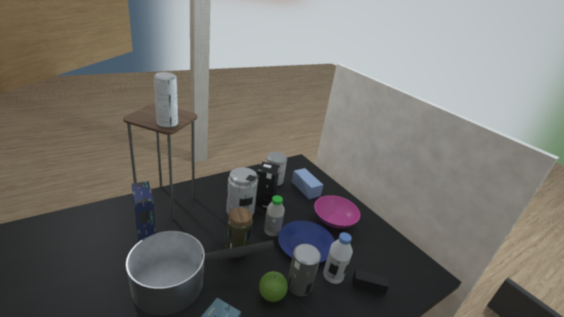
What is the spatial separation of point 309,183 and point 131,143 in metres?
0.591

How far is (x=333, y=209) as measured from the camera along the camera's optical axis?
113.4 centimetres

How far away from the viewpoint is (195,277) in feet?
2.407

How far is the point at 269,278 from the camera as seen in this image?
2.572 ft

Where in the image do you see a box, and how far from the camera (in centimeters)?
[266,183], 105.9 centimeters

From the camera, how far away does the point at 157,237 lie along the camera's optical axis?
81.9 centimetres

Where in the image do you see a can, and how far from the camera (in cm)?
(165,99), 81.2 cm

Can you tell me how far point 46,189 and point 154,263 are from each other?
82.25 inches

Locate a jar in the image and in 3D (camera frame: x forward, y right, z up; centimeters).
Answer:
(238,228), at (84.6, -11.1, -18.1)

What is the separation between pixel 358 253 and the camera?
97.9cm

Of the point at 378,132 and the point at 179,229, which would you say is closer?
the point at 179,229

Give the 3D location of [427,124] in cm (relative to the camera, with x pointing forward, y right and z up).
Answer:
(104.8, 46.5, 11.0)

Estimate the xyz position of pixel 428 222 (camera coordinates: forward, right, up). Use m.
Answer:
(1.113, 0.498, -0.217)

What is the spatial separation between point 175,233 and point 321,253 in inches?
16.15

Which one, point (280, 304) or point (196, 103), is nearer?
point (280, 304)

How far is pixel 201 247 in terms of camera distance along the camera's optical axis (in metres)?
0.799

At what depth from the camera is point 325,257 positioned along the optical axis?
92.8cm

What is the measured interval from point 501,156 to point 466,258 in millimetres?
349

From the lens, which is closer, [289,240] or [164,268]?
[164,268]

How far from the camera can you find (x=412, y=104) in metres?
1.079

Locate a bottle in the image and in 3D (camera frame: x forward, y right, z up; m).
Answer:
[274, 216], at (0.954, -0.021, -0.169)
